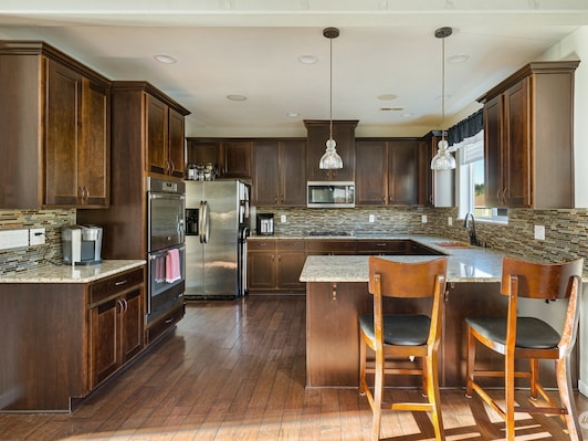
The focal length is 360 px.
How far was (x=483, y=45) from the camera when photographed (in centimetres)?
277

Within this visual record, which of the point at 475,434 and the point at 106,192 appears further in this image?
the point at 106,192

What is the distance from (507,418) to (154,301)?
274 cm

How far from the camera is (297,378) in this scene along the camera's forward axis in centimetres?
265

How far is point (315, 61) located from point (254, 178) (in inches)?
103

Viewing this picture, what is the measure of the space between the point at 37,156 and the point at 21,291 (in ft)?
2.76

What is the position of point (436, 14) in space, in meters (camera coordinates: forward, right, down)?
(2.00, 0.80, -1.15)

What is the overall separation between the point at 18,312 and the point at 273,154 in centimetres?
377

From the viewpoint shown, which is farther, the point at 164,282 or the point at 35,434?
the point at 164,282

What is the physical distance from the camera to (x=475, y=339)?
7.63 ft

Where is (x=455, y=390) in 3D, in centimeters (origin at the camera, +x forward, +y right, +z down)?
(242, 111, 116)

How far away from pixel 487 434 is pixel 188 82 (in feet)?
12.4

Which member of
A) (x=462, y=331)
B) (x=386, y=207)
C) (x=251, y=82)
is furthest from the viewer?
(x=386, y=207)

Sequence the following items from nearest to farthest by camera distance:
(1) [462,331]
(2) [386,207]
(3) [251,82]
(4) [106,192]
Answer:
1. (1) [462,331]
2. (4) [106,192]
3. (3) [251,82]
4. (2) [386,207]

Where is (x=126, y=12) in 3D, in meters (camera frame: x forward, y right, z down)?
(2.06, -0.92, -1.15)

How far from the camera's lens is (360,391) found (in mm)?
2401

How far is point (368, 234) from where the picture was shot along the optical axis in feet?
18.4

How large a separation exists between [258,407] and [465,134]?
358 centimetres

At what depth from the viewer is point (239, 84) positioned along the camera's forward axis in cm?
377

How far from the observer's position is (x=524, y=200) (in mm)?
2515

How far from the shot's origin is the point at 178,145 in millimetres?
3748

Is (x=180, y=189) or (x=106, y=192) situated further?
(x=180, y=189)

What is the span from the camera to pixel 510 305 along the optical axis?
1790mm
